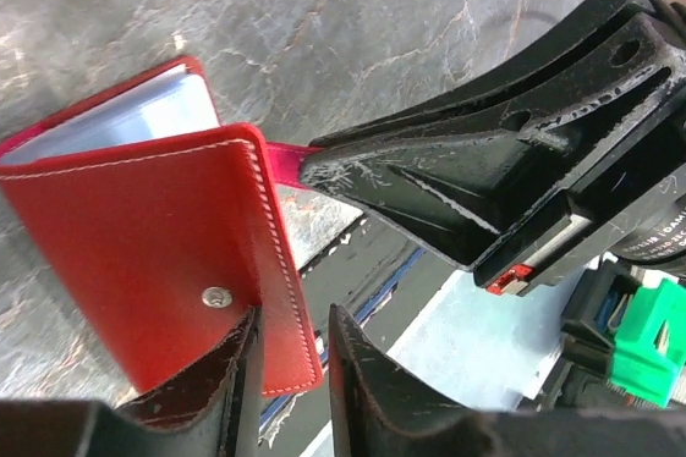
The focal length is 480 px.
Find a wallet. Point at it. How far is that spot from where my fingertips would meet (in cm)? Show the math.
Where the fingertips would meet: pixel (295, 320), depth: about 14.9 cm
Wallet: pixel (149, 227), depth: about 13.2 cm
Forward = object depth - fingertip depth = 13.2 - 14.9 = -1.7 cm
Right of the fingertips: about -4.0 cm
Down from the fingertips: about -2.8 cm
Distance = sqrt(forward^2 + right^2 + down^2) = sqrt((-1.7)^2 + (-4.0)^2 + (-2.8)^2) = 5.2 cm
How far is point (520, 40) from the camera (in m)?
0.364
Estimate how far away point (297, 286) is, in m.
0.146
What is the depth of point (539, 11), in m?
0.374
